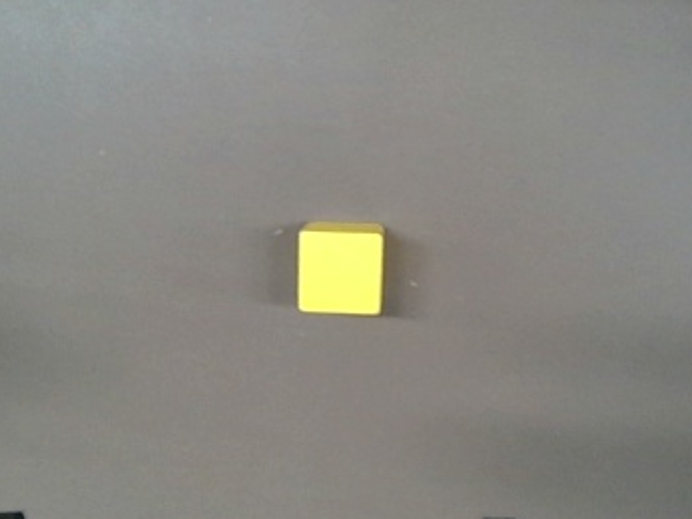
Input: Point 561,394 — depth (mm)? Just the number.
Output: 522
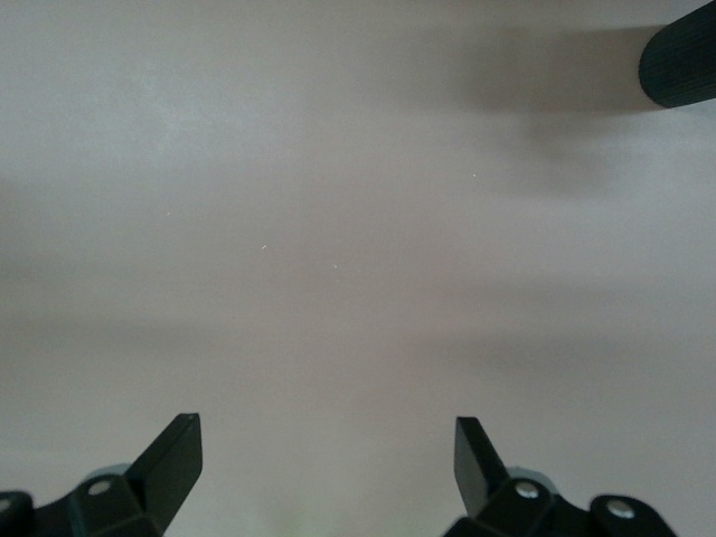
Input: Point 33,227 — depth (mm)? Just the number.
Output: 568
